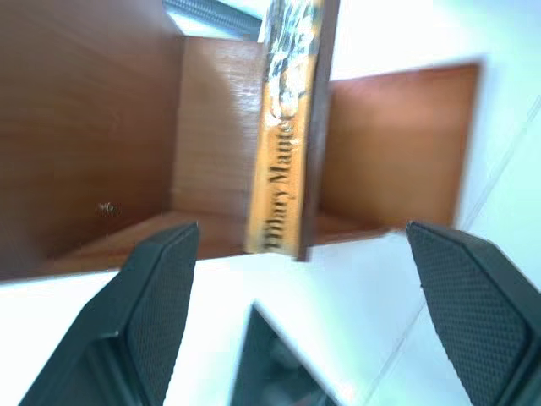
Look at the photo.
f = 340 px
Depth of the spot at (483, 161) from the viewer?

Around 13.0 inches.

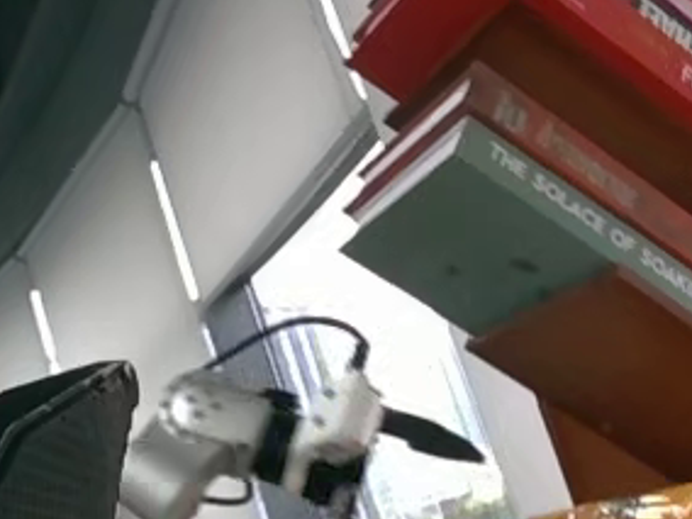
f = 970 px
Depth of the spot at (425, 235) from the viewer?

Around 21.2 inches.

